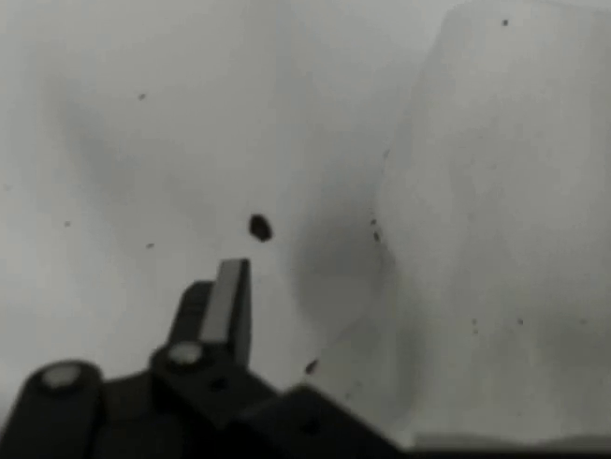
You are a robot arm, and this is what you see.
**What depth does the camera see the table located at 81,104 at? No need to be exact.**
7 in

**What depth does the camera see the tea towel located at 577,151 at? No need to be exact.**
7 in

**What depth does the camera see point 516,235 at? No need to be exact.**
7 in

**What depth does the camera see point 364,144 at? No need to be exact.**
7 in

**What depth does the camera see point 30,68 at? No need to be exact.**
6 in

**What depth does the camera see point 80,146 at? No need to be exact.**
7 in

